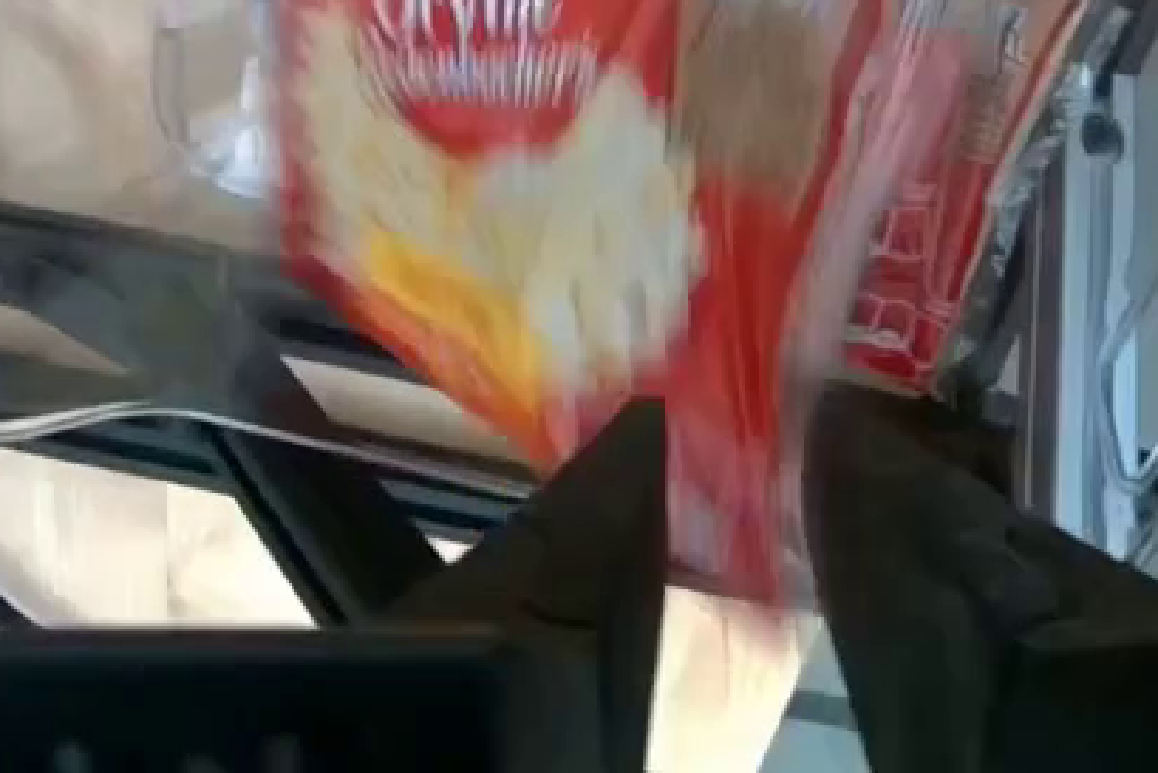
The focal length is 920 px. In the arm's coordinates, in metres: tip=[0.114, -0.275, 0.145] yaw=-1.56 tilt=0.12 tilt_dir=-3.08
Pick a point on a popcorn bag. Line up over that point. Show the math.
Popcorn bag: at (615, 24)
Spot straight below the gripper: (686, 86)
Gap right in the image ≈ -0.017 m
Gap up in the image ≈ 0.027 m
Image right, in the arm's axes = (cos(yaw), sin(yaw)) = (cos(-1.56), sin(-1.56)) = (0.011, -1.000)
Image up, in the arm's axes = (-sin(yaw), cos(yaw)) = (1.000, 0.011)
Move = gap right * image right + gap up * image up = -0.017 * (0.011, -1.000) + 0.027 * (1.000, 0.011) = (0.027, 0.017) m
Goal = tip + move = (0.114, -0.275) + (0.027, 0.017) = (0.141, -0.258) m
Length of the move = sqrt(0.027^2 + 0.017^2) = 0.032 m
Already lined up (within 0.02 m)? 0.032 >= 0.02, so no
